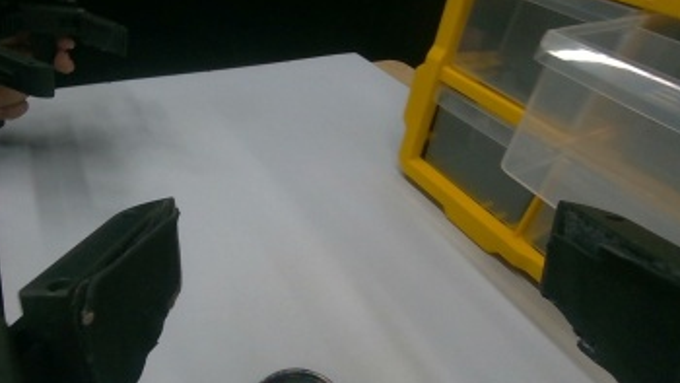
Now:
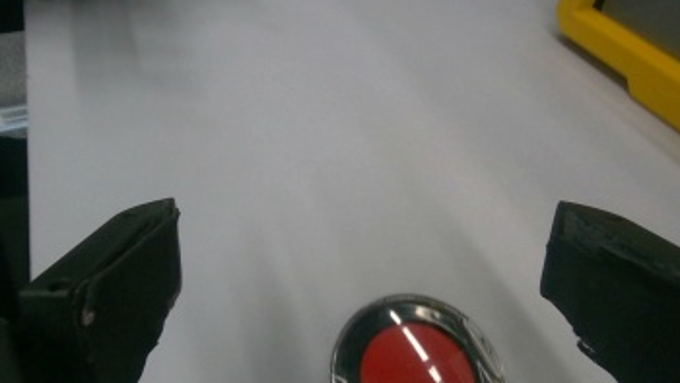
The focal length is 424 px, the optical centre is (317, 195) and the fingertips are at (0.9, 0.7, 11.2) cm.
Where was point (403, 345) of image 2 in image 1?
out of view
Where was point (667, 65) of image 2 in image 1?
[462, 198]
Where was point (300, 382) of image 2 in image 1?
out of view
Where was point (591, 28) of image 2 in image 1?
[419, 171]
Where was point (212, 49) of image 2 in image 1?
[149, 186]
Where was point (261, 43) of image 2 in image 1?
[186, 180]
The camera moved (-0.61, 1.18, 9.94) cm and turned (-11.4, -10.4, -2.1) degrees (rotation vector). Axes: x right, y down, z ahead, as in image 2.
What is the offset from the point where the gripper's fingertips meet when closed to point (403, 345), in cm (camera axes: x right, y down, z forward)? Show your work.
In image 1: out of view, so can't triangulate
Depth by eye ~ 15.5 cm
Right of the camera = (x - centre x) * depth / focal length = (403 - 317) * 15.5 / 424 = 3.1 cm
Down from the camera = (y - centre y) * depth / focal length = (345 - 195) * 15.5 / 424 = 5.5 cm
Offset = (right, down, depth) - fingertips = (3.1, 5.5, 15.5) - (0.9, 0.7, 11.2) = (2.2, 4.8, 4.3) cm
Is that point where the fingertips would close? no
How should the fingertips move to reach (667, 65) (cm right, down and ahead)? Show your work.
In image 1: (462, 198)
Lens distortion: small
Without the rotation = (462, 198) rotated by (11.4, 10.4, 2.1) degrees = (560, 116)
Disparity in x = 560 - 667 = -107 px
Pixels from centre = 560 - 317 = 243 px
Depth = (focal length * move right - pixels from centre * move ahead) / disparity = (424 * (-0.61) - 243 * 9.94) / (-107) = (-258.64 - 2415.42) / (-107) = -2674.06 / (-107) = 25.0 cm
Right of the camera ~ 20.8 cm
Down from the camera ~ -7.8 cm
Offset = (right, down, depth) - fingertips = (20.8, -7.8, 25.0) - (0.9, 0.7, 11.2) = (19.9, -8.5, 13.8) cm
Is that point where the fingertips would close? no
